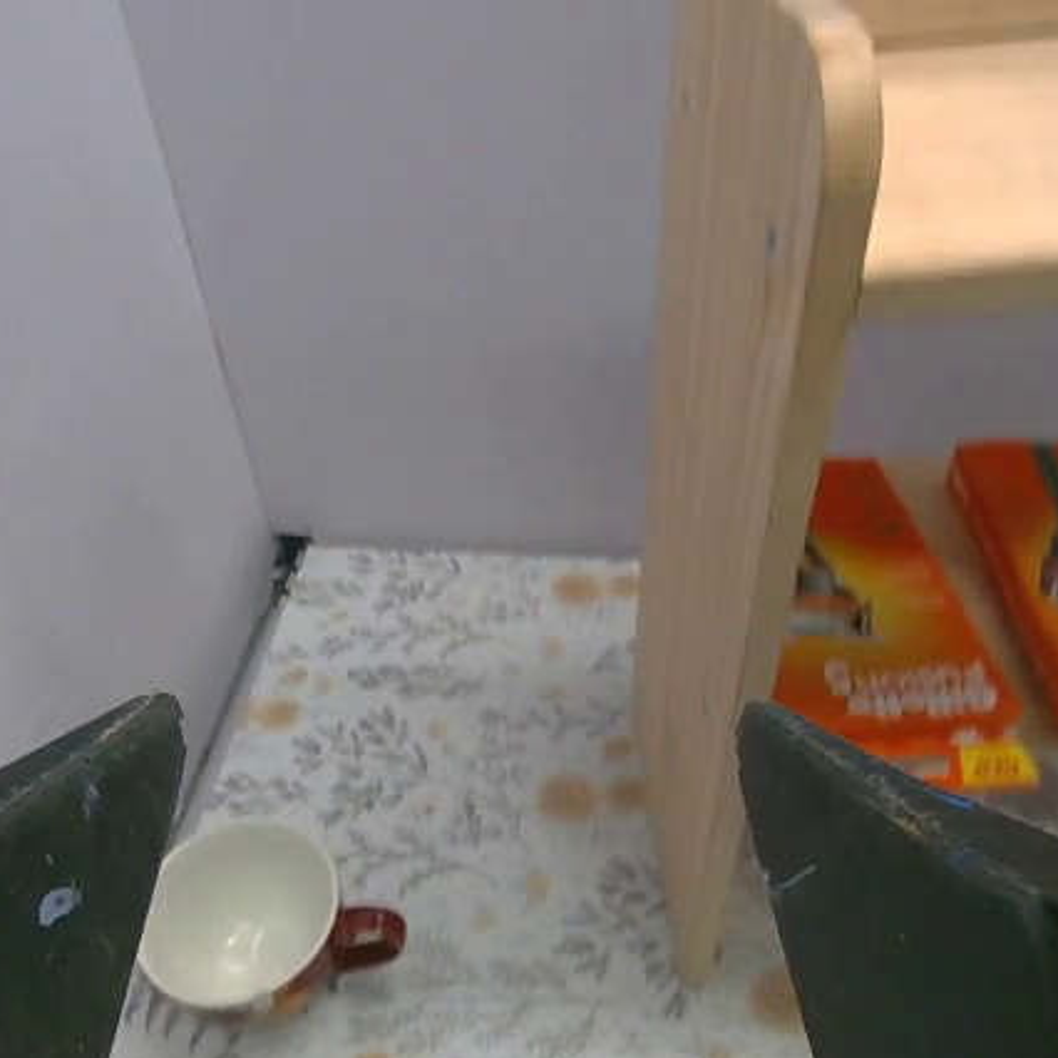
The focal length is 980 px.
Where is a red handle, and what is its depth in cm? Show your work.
Position in the image: (381, 927)
Edge pixels: (331, 941), (406, 941)
Size in the image = 406 - 331 = 75 px
True size: about 4.0 cm
Distance = focal length * true size / size in the image = 980 * 4.0 / 75 = 52.3 cm
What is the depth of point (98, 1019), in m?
0.117
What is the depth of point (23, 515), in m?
0.511
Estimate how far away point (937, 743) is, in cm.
38.0
